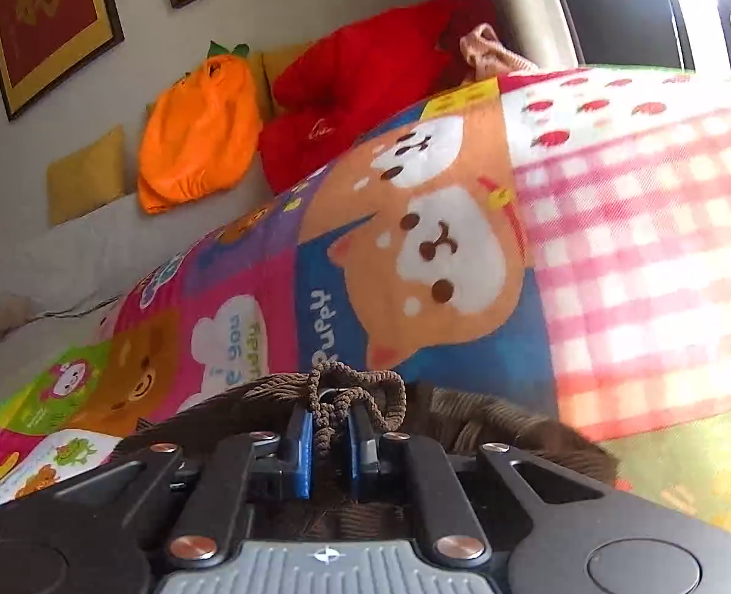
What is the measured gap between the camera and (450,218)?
11.81 inches

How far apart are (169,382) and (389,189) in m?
0.311

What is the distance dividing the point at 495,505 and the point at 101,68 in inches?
59.51

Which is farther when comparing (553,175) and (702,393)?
(553,175)

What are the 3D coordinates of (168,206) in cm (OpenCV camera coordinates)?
(-46.4, -21.9, 99.0)

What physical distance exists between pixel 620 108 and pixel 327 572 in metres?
0.344

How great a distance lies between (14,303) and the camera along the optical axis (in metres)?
1.202

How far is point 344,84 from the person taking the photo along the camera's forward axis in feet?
2.359

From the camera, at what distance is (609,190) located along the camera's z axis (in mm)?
242

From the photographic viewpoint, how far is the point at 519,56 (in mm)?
528

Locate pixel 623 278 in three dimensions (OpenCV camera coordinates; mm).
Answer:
(144, -11, 223)

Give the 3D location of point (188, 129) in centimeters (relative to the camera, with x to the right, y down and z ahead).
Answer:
(-41.3, -40.2, 96.9)

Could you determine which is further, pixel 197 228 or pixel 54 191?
pixel 54 191

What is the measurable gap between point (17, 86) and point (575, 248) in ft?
5.838

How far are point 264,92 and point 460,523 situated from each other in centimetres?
109.3

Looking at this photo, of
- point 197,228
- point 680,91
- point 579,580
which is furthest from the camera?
point 197,228

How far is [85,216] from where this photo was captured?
1.135 meters

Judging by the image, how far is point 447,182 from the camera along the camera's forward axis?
32.1 centimetres

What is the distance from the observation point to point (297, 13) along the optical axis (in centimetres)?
97.1

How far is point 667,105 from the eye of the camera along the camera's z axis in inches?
9.67

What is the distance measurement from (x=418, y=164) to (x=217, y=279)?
0.781 ft

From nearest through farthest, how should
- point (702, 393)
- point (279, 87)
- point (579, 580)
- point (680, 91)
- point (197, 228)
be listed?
point (579, 580) → point (702, 393) → point (680, 91) → point (279, 87) → point (197, 228)

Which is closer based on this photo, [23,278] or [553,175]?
[553,175]
